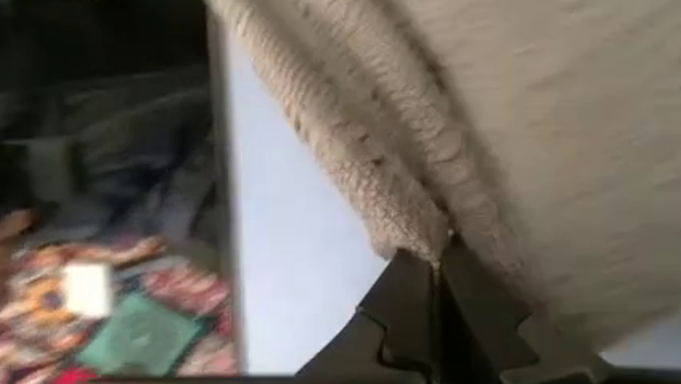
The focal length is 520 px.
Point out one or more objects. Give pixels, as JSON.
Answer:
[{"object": "towel", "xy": [580, 81]}]

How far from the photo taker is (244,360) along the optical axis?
274mm

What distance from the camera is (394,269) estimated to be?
0.296 ft

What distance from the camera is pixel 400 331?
6.8 centimetres

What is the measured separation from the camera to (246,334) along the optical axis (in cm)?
27.1

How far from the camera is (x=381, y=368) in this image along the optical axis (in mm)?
59
